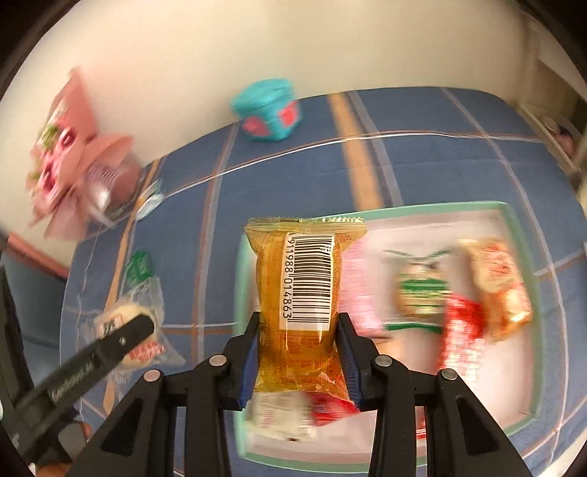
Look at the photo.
### Distance of the surface at (159, 211) from the lens?
About 342 millimeters from the camera.

### Order the surface at (333, 206) and the surface at (182, 212) by distance to the camera: which is closest?
Should be the surface at (333, 206).

### What is the depth value of the surface at (273, 444)?
About 161 millimeters from the camera.

### What's the camera's distance to the surface at (195, 331)?
Close to 235 millimeters.

### Tell me: the surface at (207, 211) or the surface at (352, 329), which is nearer the camera?
Going with the surface at (352, 329).

### How far are the surface at (333, 206) and the surface at (159, 211) from each other?
That's roughly 301 millimeters.

